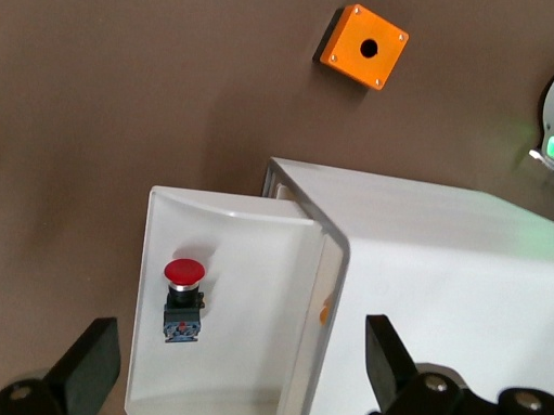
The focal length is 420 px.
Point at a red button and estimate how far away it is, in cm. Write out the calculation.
Pixel: (184, 272)
Edges: (164, 272), (204, 272)
Apparent size = 204 − 164 = 40 px
Actual size ≈ 3.8 cm
Distance = focal length × actual size ÷ apparent size = 420 × 3.8 ÷ 40 = 39.9 cm
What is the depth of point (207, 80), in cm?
52.4
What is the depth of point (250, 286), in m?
0.443
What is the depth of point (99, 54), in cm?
49.1
